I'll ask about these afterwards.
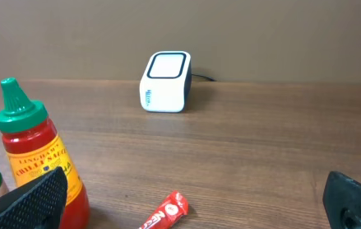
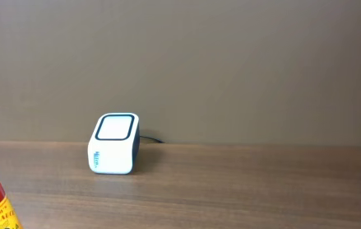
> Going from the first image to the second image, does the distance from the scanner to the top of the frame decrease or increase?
increase
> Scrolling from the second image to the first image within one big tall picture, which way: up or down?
down
